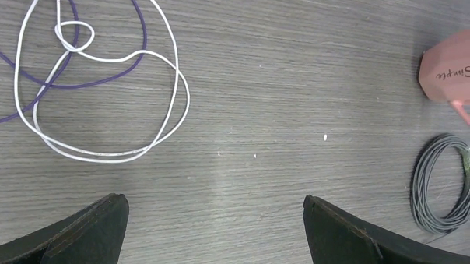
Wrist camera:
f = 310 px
How far off are the gripper fingertips from the pink mug (centimetres)?

30.4 cm.

